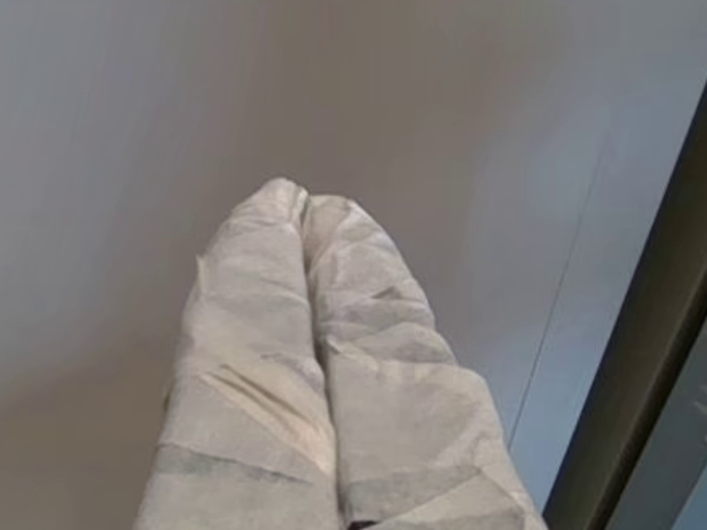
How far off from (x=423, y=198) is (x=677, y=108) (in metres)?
0.172

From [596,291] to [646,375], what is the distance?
12.3cm

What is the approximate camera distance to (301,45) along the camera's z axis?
446mm

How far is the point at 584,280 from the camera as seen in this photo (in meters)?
0.706

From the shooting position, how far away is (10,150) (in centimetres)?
39.9

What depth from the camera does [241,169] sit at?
47.3cm

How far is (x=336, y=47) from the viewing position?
45.7 centimetres

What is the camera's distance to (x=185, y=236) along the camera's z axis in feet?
1.579

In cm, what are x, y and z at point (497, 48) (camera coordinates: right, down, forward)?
(6.5, -10.2, 51.2)

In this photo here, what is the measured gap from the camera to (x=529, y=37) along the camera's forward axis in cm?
51.9

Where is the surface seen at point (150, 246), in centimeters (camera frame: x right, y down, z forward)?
(-9.4, -0.9, 47.3)

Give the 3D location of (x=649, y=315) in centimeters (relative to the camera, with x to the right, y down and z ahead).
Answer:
(20.6, 3.6, 78.5)

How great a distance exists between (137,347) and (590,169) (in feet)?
0.915

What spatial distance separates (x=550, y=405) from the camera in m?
0.806

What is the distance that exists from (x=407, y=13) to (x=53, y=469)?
0.294 m

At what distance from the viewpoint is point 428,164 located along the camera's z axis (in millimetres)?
541
